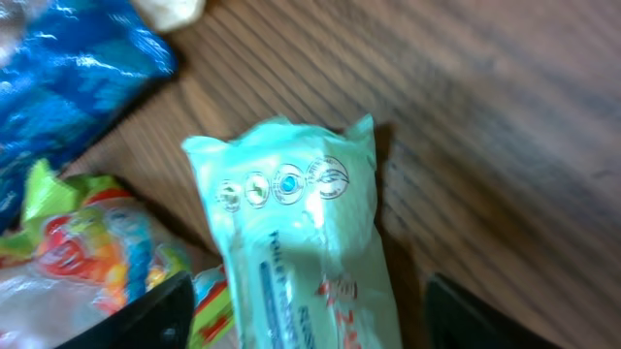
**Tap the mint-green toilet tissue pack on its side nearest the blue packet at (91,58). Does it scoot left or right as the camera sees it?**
right

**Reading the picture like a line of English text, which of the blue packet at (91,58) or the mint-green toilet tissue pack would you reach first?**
the blue packet

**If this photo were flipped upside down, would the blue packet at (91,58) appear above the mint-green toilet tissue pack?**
no

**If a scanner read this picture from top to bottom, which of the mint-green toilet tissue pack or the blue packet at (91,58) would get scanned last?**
the mint-green toilet tissue pack

